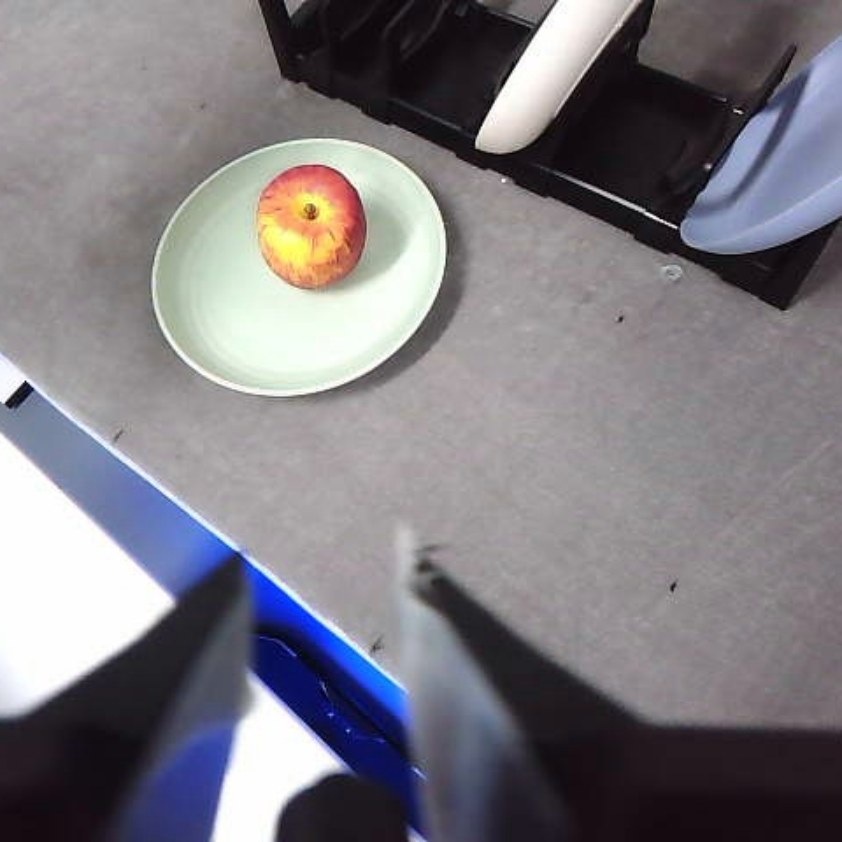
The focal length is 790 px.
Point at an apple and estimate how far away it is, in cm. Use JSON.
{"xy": [309, 209], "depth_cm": 47.9}
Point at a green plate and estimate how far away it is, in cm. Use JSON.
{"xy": [258, 334], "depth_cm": 52.4}
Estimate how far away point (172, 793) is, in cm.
8.0
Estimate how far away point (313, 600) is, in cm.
45.8
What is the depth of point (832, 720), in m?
0.388
